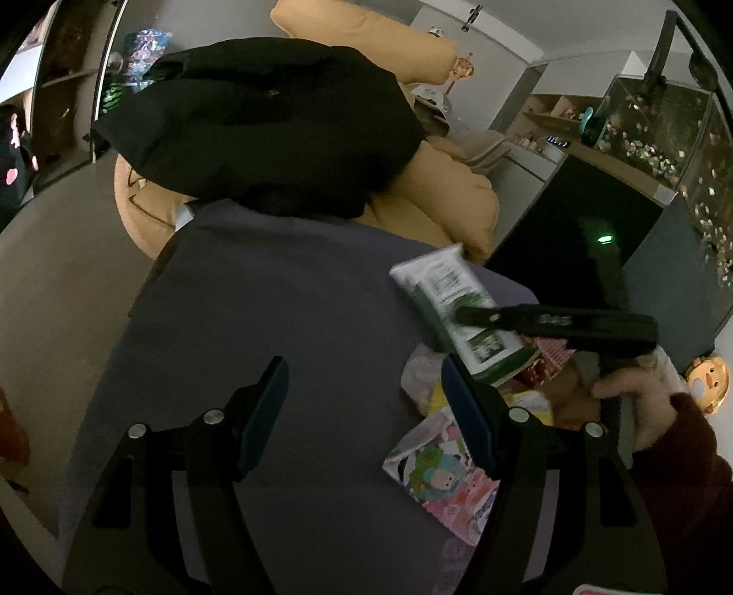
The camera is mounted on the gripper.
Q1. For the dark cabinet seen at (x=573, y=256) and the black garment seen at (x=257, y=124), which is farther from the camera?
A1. That's the dark cabinet.

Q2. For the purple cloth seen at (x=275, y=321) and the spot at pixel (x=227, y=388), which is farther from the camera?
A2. That's the purple cloth seen at (x=275, y=321).

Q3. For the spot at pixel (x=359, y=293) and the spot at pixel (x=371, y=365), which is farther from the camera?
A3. That's the spot at pixel (x=359, y=293).

